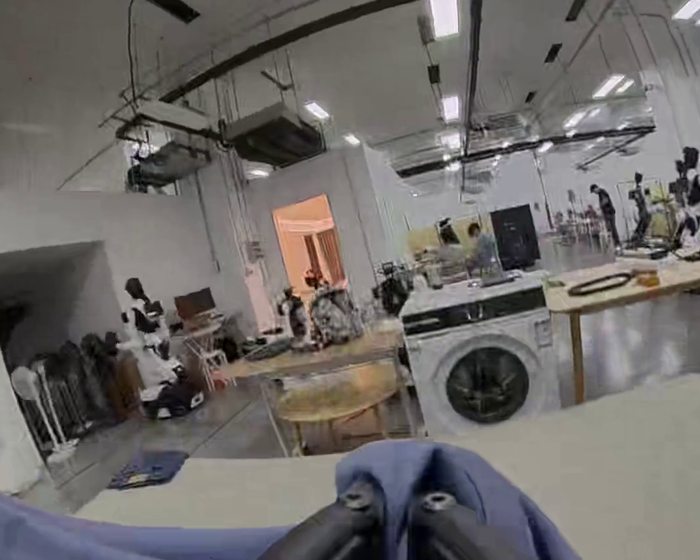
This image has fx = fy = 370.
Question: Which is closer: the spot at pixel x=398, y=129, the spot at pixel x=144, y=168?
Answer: spot at pixel x=144, y=168

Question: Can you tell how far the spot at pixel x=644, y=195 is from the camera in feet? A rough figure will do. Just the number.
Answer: 16

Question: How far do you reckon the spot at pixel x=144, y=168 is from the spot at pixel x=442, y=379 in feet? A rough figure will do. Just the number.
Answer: 19

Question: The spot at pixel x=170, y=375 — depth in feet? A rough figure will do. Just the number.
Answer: 12

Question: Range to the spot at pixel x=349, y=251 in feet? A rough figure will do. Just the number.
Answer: 22

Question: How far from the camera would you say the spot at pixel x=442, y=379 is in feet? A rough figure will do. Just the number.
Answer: 5

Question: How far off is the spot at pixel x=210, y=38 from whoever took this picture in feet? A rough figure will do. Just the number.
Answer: 16

